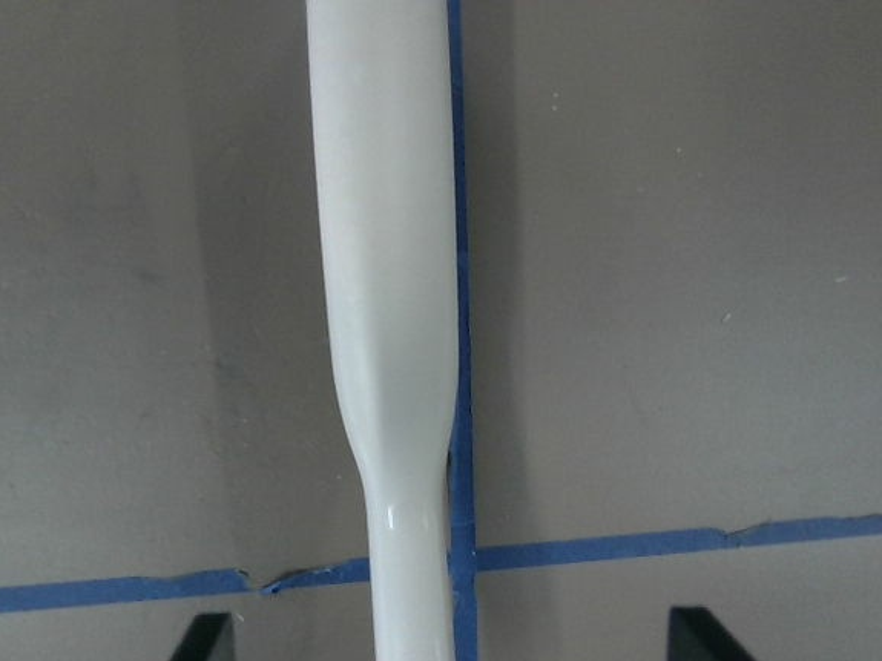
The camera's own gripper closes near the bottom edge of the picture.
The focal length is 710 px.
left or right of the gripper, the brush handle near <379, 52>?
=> left
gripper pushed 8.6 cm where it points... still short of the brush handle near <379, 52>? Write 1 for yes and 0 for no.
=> 0
